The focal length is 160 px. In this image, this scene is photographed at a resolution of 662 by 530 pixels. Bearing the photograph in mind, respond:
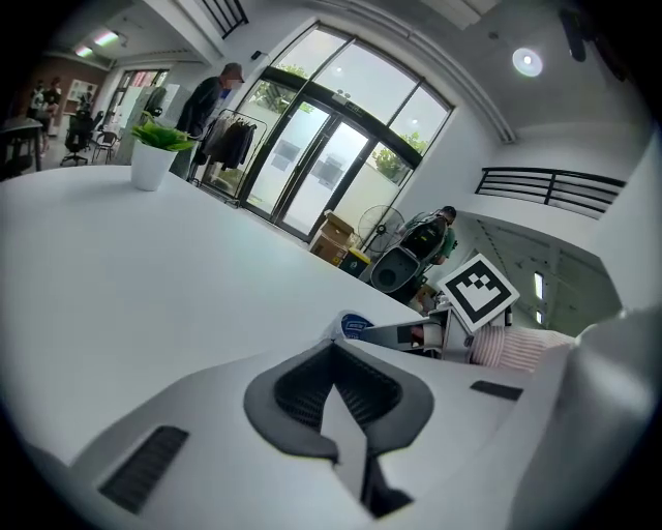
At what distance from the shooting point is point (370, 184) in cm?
275.9

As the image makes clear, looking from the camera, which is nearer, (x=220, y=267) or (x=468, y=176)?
(x=220, y=267)

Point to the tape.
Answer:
(354, 324)

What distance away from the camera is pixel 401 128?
2.315 meters

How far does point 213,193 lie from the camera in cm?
243.0

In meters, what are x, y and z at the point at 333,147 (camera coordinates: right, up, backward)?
(0.031, 2.132, -2.448)

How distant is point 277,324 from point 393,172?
336.5cm

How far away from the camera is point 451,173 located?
94.82 inches

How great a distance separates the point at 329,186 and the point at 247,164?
1.530 m

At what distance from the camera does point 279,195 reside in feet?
8.929

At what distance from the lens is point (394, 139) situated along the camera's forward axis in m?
2.366

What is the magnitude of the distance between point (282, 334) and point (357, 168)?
311.0 centimetres

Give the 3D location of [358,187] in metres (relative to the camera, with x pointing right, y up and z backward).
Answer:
(0.502, 1.463, -2.767)

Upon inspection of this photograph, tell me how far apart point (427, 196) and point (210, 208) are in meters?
3.340

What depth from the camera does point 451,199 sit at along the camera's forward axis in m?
2.616

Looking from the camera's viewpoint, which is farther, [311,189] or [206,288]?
[311,189]

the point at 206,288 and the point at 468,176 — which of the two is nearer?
the point at 206,288

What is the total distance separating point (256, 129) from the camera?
2.037 meters
